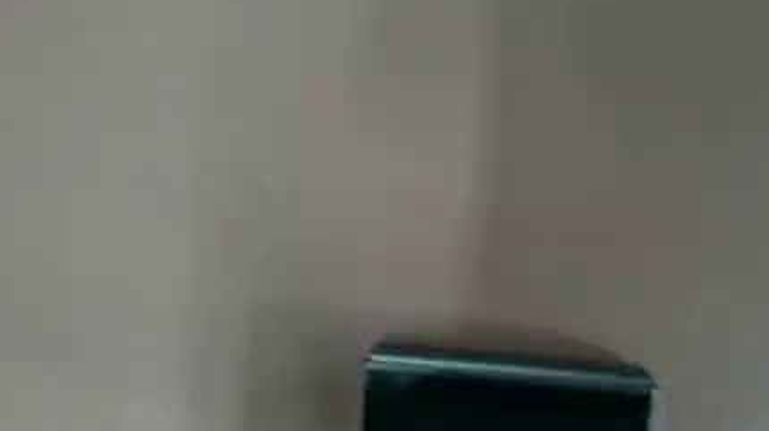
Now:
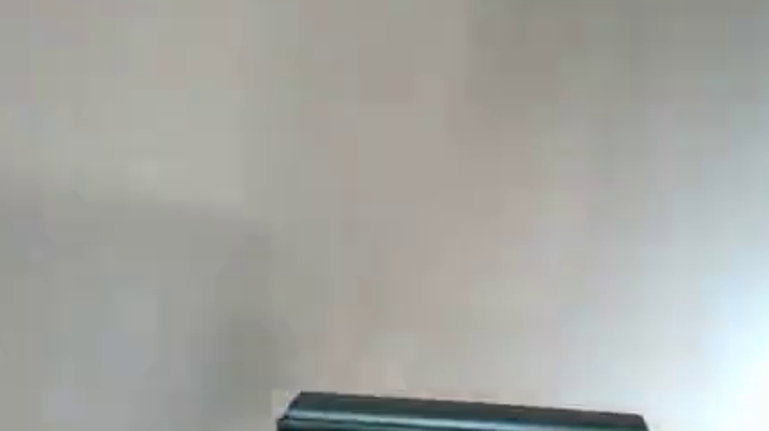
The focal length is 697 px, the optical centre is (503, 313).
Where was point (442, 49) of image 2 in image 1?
out of view
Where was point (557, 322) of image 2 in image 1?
out of view
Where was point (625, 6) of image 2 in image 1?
out of view
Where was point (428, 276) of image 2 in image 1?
out of view
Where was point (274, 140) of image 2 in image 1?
out of view
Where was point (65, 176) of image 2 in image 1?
out of view
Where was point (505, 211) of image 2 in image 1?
out of view
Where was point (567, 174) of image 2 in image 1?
out of view
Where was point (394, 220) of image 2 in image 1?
out of view
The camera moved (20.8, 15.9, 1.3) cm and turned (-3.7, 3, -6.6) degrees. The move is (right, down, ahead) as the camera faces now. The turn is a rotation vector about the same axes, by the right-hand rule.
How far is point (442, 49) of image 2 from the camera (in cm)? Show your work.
Same point in image 1: out of view, so can't triangulate
Depth by eye ~ 19.3 cm
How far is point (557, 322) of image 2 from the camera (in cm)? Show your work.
Same point in image 1: out of view, so can't triangulate
Depth by eye ~ 20.9 cm
